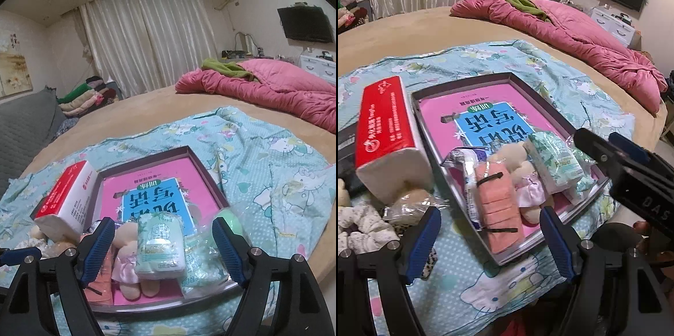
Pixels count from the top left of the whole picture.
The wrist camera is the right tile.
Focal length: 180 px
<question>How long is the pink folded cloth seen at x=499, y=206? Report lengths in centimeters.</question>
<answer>Approximately 9 centimeters.</answer>
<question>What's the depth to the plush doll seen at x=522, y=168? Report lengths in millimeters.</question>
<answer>Approximately 207 millimeters.</answer>
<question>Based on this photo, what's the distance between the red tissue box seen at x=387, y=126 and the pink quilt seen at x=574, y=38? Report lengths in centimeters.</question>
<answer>Approximately 80 centimeters.</answer>
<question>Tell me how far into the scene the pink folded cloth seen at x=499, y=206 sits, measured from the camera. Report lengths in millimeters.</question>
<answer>Approximately 172 millimeters.</answer>
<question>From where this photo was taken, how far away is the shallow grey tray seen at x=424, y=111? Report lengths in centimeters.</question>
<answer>Approximately 29 centimeters.</answer>
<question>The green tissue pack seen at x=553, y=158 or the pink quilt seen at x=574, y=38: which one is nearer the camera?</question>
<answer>The green tissue pack.</answer>
